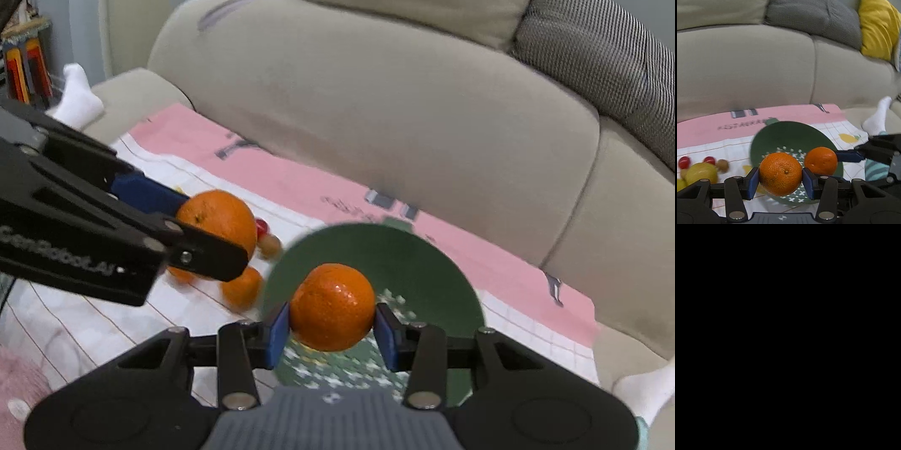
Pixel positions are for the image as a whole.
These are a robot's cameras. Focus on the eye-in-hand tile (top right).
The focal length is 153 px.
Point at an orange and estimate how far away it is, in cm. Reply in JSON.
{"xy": [781, 173], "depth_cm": 12.5}
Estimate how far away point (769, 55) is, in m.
0.45
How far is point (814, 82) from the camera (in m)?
0.56
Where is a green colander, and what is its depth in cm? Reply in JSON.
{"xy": [794, 131], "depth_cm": 36.4}
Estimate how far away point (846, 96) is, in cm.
65.7
